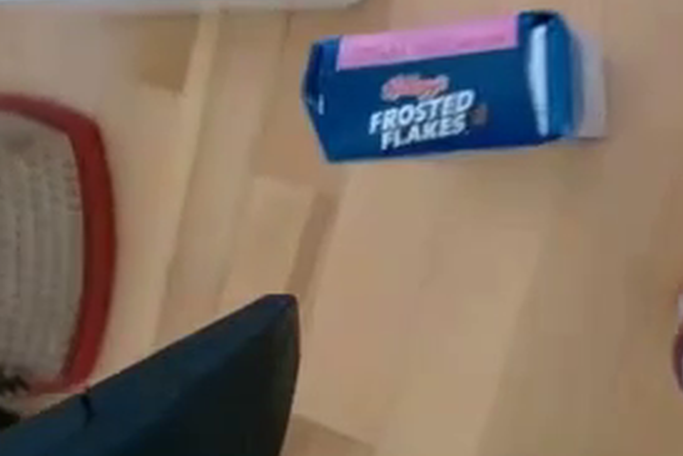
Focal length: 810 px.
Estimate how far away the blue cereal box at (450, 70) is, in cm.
23.0
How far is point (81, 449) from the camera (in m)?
0.065
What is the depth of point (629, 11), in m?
0.340
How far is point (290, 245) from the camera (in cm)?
38.2
